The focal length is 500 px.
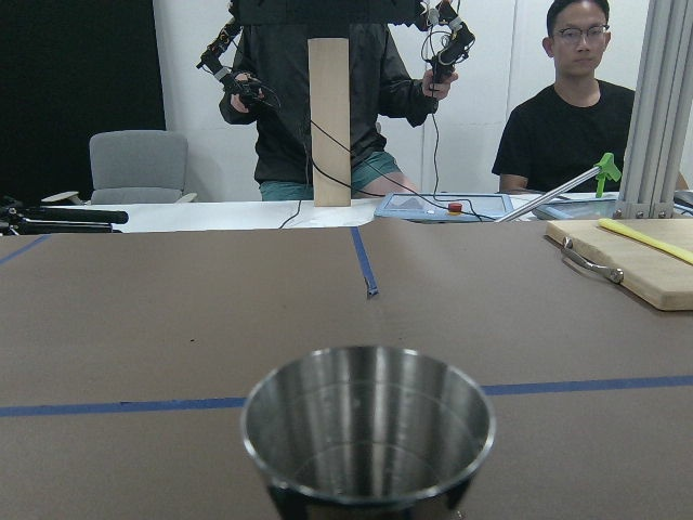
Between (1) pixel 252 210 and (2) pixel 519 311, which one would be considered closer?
(2) pixel 519 311

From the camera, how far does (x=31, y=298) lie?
461 millimetres

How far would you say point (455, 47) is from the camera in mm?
1201

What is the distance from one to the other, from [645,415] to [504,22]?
2530 mm

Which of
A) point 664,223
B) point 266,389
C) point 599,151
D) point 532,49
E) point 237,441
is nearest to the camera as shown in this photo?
point 266,389

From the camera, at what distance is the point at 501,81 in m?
2.50

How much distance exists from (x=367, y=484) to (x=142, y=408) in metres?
0.22

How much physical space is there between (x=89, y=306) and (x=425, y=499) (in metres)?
0.44

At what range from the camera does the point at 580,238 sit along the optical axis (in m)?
0.55

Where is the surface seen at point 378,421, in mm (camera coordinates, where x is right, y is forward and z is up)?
(7, 120, -38)

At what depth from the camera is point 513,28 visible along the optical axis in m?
2.42

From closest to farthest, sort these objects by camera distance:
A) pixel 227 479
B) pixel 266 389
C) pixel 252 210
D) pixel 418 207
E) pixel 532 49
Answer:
pixel 266 389 < pixel 227 479 < pixel 418 207 < pixel 252 210 < pixel 532 49

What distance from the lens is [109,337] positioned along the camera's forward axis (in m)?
0.39

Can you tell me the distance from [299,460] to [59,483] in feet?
0.62

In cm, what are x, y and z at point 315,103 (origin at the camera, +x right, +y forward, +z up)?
(-7.6, 121.3, 38.4)

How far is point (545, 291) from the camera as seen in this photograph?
458 millimetres

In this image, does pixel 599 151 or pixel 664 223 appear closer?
pixel 664 223

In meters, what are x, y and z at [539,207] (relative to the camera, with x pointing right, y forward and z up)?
(0.425, 1.112, 0.122)

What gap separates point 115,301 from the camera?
45.1cm

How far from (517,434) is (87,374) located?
0.897ft

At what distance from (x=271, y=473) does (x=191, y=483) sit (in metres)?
0.18

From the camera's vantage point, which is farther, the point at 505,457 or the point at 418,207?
the point at 418,207

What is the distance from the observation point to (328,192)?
1278 mm
